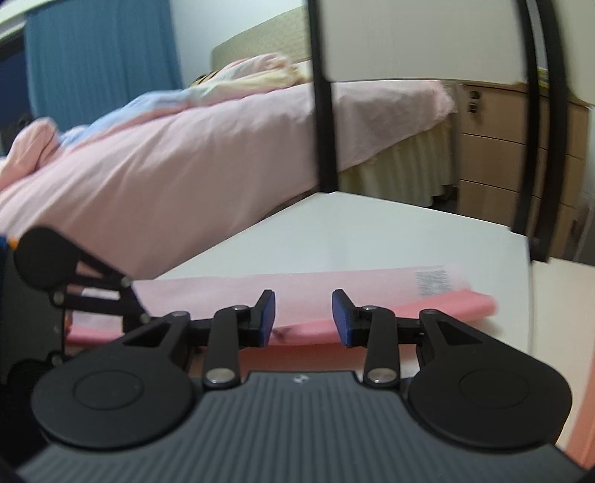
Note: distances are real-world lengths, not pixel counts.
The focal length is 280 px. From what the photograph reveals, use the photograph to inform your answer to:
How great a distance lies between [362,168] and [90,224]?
516 millimetres

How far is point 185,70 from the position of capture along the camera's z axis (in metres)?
2.556

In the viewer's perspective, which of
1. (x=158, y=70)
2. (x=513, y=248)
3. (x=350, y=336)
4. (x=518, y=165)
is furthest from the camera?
(x=158, y=70)

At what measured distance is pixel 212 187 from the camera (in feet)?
1.184

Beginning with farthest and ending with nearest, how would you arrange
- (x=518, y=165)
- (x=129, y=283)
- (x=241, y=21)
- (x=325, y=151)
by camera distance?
(x=241, y=21), (x=518, y=165), (x=325, y=151), (x=129, y=283)

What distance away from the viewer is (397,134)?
2.179ft

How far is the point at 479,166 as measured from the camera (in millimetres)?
704

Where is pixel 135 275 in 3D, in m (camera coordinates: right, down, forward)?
(-0.215, 0.051, 0.305)

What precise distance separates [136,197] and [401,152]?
651 millimetres

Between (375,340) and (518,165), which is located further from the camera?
(518,165)

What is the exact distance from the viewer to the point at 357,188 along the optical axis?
58.4cm

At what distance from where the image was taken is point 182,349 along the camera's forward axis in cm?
7.3

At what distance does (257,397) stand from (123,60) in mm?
3576

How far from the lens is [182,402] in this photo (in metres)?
0.043

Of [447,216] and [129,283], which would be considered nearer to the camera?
[129,283]

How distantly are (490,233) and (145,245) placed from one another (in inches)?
17.47

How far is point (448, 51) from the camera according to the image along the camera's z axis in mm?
256

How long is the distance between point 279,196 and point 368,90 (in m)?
0.374

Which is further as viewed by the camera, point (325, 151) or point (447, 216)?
point (325, 151)

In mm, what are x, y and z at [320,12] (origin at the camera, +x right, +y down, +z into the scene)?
(29, -364, 337)

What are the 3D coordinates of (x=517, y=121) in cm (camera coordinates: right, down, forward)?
(60.0, -31.9, 54.3)

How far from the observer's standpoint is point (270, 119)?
1.359 feet

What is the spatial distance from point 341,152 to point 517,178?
1.886 ft
